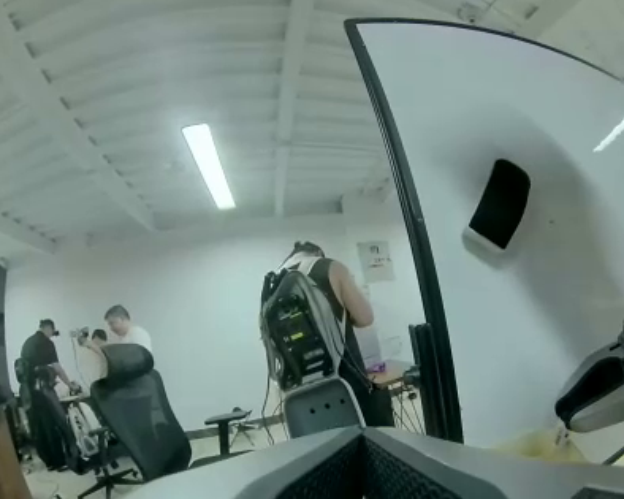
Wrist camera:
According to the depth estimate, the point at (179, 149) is 229 cm from the camera.
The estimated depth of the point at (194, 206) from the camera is 329 cm.
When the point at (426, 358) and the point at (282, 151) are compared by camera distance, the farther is the point at (282, 151).
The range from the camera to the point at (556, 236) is 23 cm.
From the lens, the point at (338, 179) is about 322 cm away.
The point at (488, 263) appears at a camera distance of 24 cm.
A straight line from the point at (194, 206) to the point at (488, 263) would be 361 cm long.
